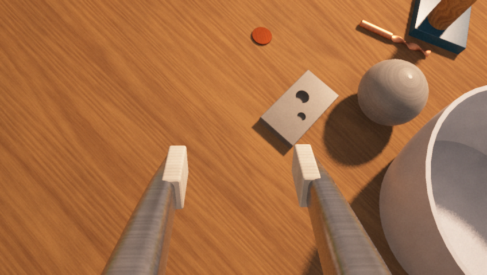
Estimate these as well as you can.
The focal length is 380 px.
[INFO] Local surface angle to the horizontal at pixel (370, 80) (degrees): 64
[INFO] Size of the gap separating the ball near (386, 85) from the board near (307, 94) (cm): 1.6
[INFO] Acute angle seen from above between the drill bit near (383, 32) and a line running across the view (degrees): 23
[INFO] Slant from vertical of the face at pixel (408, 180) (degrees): 5
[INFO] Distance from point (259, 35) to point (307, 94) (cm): 7.3
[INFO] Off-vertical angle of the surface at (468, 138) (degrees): 13
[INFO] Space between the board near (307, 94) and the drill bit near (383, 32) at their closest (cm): 8.2
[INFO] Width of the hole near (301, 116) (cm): 0.8
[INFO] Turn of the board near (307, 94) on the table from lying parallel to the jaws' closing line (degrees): 47
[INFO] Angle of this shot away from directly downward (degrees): 22
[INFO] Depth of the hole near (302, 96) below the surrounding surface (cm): 0.6
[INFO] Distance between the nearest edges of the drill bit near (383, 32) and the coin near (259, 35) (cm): 9.2
